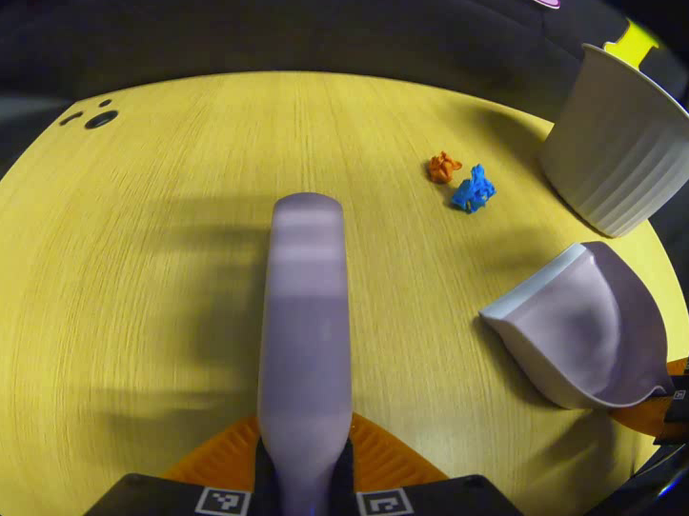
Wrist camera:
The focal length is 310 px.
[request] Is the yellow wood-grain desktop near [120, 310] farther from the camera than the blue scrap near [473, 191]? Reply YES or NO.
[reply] NO.
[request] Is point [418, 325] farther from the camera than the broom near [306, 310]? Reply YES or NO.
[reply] YES.
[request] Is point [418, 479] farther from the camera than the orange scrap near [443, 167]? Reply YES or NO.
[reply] NO.
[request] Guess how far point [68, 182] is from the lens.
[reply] Approx. 21.1 cm.
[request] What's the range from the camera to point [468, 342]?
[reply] Approx. 19.5 cm.
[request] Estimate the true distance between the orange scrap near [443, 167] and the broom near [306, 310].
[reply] Approx. 23.1 cm.
